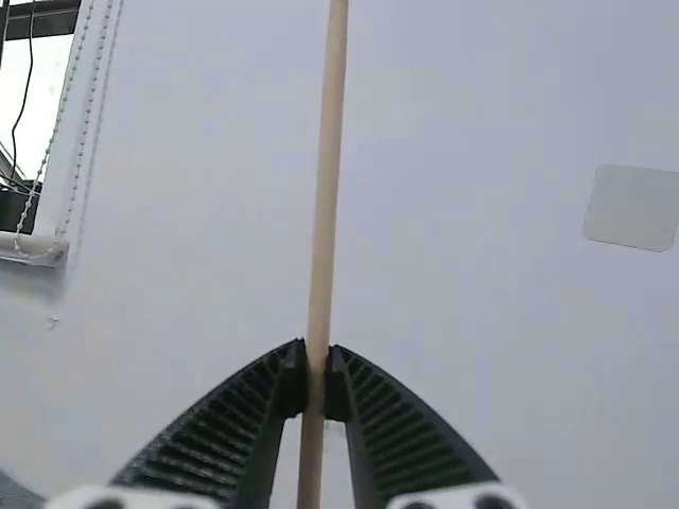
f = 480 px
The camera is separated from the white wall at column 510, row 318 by 35 cm.
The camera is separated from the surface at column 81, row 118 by 52 cm.
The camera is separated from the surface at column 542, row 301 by 34 cm.
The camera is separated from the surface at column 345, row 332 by 39 cm.
